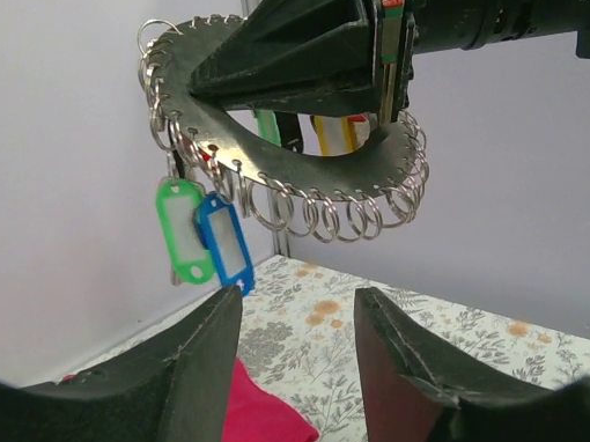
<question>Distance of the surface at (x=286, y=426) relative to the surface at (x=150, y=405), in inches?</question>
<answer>19.6 inches</answer>
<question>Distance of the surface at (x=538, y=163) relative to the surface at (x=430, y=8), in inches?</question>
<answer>20.8 inches</answer>
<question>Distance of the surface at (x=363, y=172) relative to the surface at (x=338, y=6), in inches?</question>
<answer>2.8 inches</answer>
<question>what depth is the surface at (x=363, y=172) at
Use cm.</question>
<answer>20.6 centimeters</answer>
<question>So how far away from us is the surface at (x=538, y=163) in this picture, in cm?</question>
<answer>63.8 centimeters</answer>
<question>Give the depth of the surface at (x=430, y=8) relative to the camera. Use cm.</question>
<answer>19.9 centimeters</answer>
